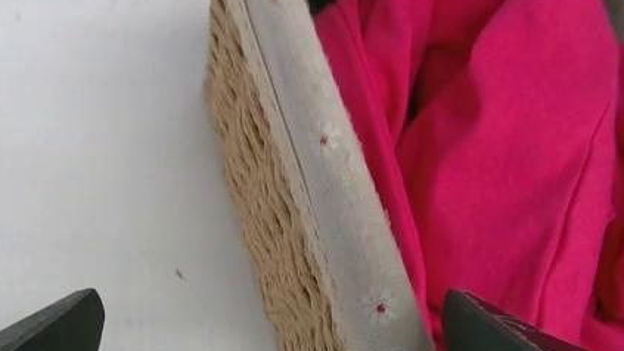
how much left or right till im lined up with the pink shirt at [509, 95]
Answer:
right 8.7 cm
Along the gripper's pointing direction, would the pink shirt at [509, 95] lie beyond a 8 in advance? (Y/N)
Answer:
N
